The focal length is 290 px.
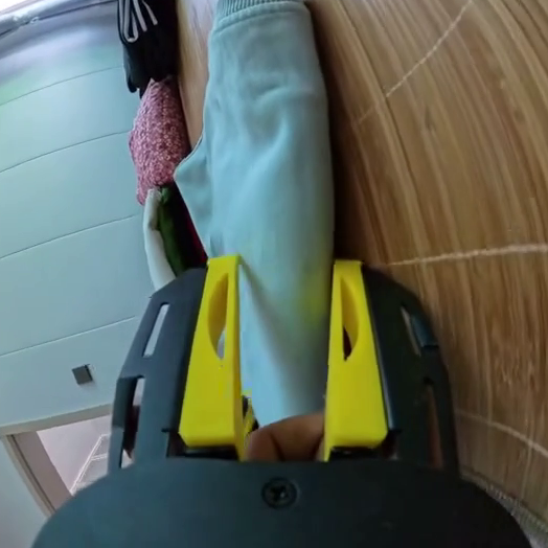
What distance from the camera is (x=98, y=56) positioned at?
1418 mm

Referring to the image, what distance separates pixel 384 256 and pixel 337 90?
85mm

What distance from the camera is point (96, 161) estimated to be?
1422 mm

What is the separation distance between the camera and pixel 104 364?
4.541 ft

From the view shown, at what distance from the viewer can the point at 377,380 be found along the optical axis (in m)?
0.071

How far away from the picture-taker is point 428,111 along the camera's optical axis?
8.3cm

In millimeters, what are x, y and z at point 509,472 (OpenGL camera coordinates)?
(91, -78, -73)

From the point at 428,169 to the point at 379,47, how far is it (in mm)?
55

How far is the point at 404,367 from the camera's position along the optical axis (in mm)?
73

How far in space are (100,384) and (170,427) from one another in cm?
170.2

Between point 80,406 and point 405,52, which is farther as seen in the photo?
point 80,406

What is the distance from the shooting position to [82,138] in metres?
1.397

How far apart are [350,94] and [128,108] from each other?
6.203 feet

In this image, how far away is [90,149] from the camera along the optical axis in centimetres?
141.2

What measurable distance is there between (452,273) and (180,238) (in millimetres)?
688

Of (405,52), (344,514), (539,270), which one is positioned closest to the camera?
(344,514)

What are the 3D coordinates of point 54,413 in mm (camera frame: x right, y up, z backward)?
(-1261, -794, -1276)

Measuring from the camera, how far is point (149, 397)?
0.068 meters

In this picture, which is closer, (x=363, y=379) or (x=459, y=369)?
(x=363, y=379)

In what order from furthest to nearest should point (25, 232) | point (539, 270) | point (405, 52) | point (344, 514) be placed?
1. point (25, 232)
2. point (405, 52)
3. point (539, 270)
4. point (344, 514)

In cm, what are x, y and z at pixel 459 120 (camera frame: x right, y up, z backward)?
(5.8, 4.8, -7.2)

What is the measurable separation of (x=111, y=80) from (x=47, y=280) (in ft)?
4.230

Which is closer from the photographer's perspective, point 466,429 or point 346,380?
point 346,380
